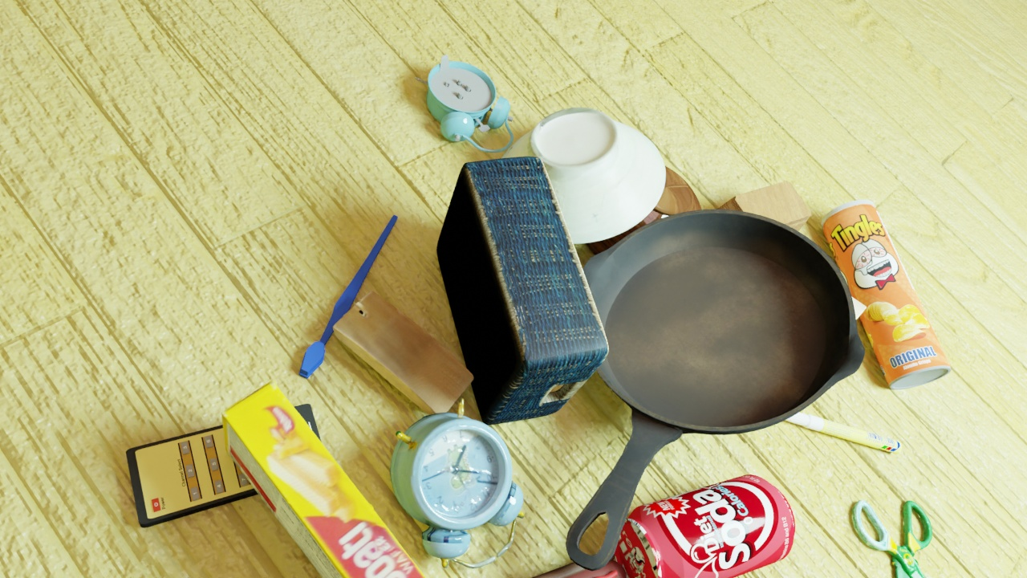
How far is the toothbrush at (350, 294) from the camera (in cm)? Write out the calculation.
Edges: (393, 216), (306, 378)
Physical span across the view: about 16.3 cm
Span in pixels = sqrt((393 - 306)^2 + (378 - 216)^2) = 184 px
Focal length: about 740 px
Depth = focal length * physical span / span in pixels = 740 * 16.3 / 184 = 65.6 cm
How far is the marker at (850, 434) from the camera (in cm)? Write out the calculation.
Edges: (791, 416), (899, 448)
Physical span across the view: about 11.4 cm
Span in pixels = sqrt((899 - 791)^2 + (448 - 416)^2) = 113 px
Depth = focal length * physical span / span in pixels = 740 * 11.4 / 113 = 74.7 cm
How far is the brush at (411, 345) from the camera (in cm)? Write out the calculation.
Edges: (350, 308), (458, 398)
Physical span across the view: about 11.9 cm
Span in pixels = sqrt((458 - 350)^2 + (398 - 308)^2) = 141 px
Depth = focal length * physical span / span in pixels = 740 * 11.9 / 141 = 62.5 cm
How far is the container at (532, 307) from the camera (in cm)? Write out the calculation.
Edges: (480, 160), (553, 412)
Physical span across the view: about 22.1 cm
Span in pixels = sqrt((553 - 480)^2 + (412 - 160)^2) = 262 px
Depth = focal length * physical span / span in pixels = 740 * 22.1 / 262 = 62.4 cm
